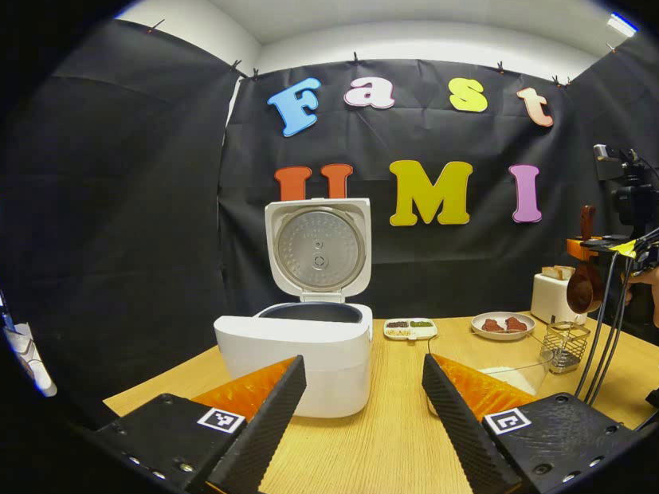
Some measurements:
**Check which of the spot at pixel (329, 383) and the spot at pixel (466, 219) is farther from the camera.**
the spot at pixel (466, 219)

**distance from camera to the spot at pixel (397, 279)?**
969 millimeters

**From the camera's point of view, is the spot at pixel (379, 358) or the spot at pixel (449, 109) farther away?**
the spot at pixel (449, 109)

